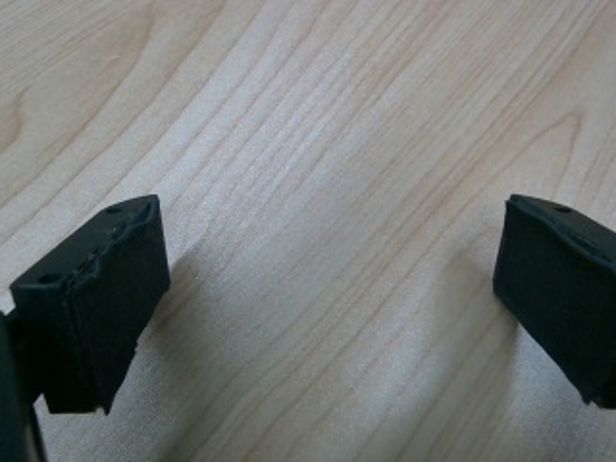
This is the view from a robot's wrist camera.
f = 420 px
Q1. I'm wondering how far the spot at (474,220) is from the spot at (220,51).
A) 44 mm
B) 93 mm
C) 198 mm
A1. B)

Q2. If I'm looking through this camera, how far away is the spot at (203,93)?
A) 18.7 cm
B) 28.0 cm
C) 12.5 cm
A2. C)

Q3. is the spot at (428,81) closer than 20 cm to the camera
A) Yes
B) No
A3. A)

